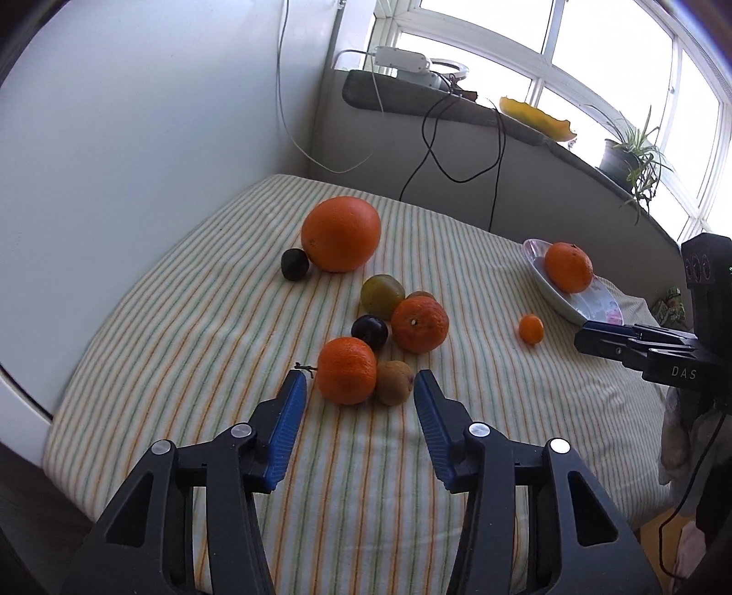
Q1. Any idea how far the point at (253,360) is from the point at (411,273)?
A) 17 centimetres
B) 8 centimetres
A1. A)

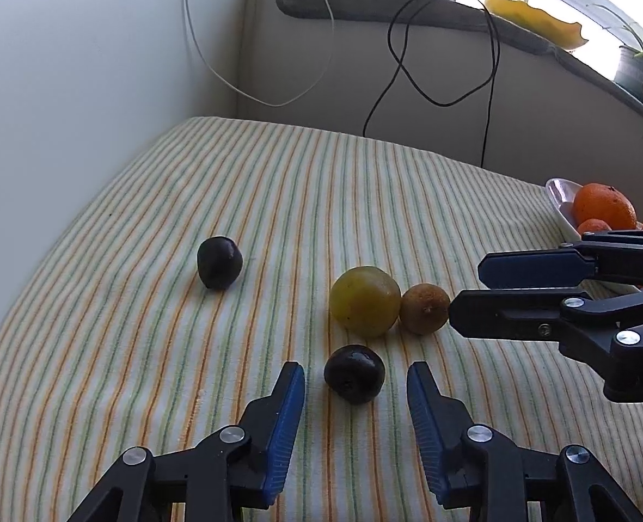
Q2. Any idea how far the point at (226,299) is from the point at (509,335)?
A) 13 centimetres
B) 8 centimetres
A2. A)

